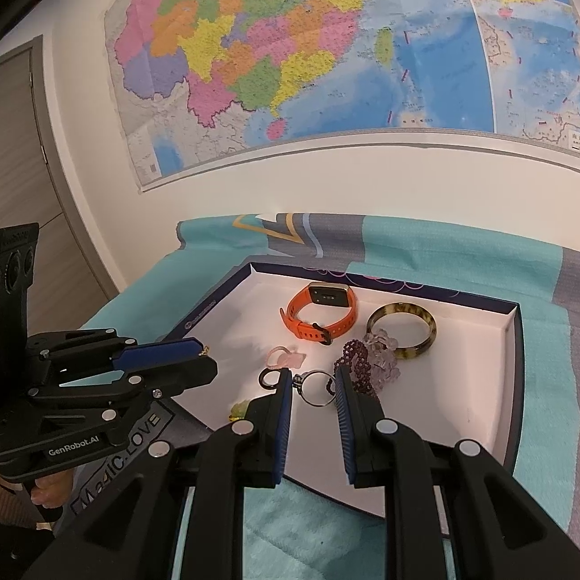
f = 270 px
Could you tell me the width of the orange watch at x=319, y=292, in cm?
~6.8 centimeters
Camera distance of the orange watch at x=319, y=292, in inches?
~10.7 inches
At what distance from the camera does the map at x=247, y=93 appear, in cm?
~29.4 centimeters
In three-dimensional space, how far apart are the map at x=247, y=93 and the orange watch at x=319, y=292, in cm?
~31.0 centimeters
